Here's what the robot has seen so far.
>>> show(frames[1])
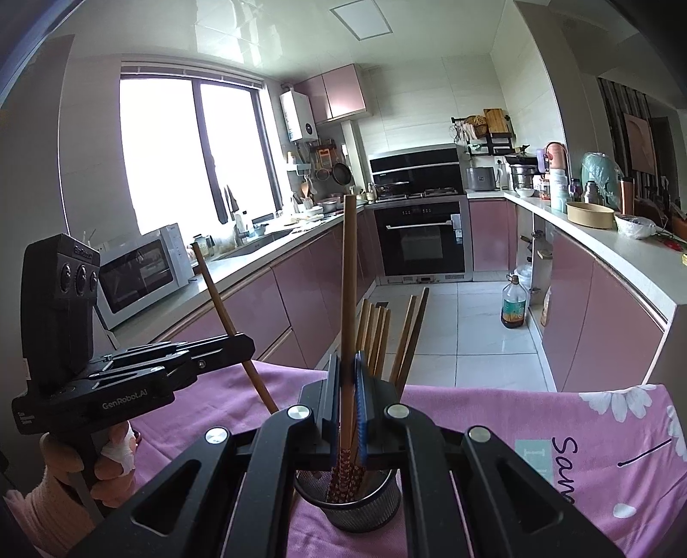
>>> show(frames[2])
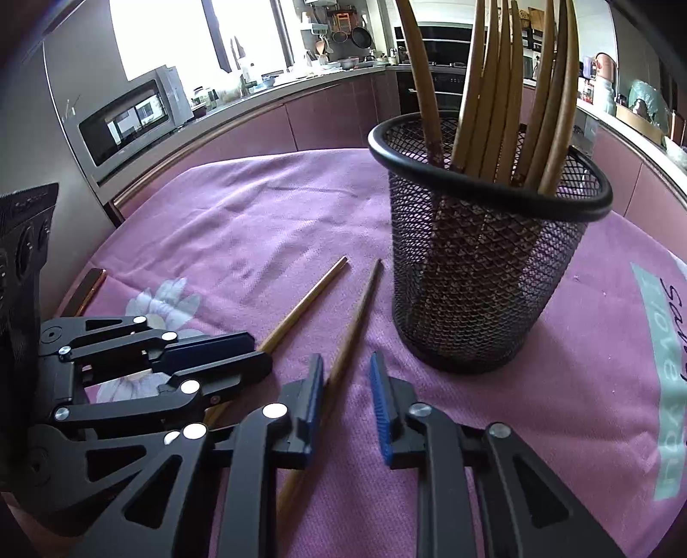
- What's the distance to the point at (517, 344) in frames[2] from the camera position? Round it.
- around 0.1 m
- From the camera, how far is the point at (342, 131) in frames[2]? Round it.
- around 1.2 m
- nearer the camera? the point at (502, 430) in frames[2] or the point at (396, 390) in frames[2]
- the point at (502, 430) in frames[2]
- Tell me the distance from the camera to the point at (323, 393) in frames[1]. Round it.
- around 0.1 m
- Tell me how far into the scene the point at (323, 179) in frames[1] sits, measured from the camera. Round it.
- around 2.5 m
